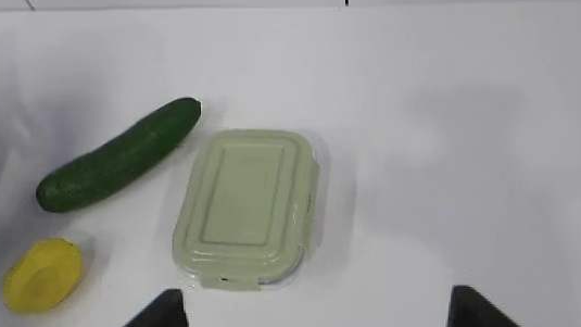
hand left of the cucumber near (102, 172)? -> no
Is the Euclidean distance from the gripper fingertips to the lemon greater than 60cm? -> no
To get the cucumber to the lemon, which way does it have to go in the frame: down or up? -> down
